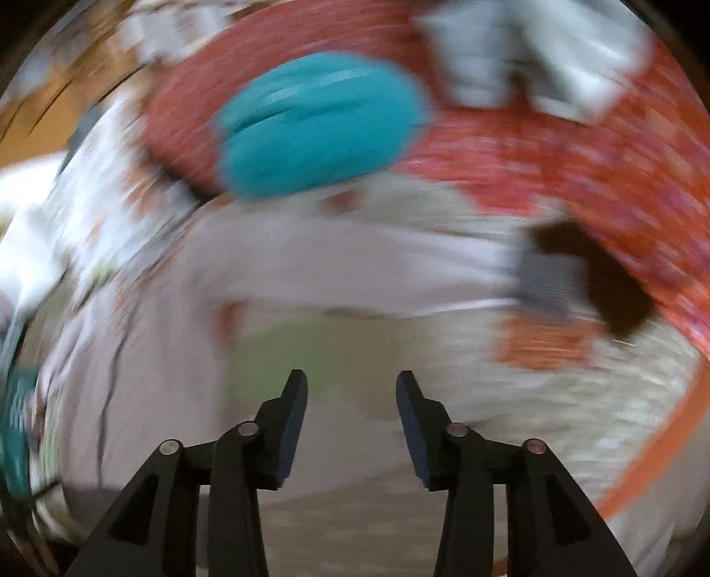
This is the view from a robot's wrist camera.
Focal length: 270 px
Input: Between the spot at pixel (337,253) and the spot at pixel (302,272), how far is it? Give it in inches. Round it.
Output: 2 inches
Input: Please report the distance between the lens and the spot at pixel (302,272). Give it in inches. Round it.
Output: 12 inches
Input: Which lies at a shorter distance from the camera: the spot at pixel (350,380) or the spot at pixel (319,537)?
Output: The spot at pixel (319,537)
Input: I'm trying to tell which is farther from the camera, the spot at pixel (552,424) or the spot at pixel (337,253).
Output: The spot at pixel (337,253)
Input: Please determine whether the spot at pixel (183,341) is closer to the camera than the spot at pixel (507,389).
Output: Nope
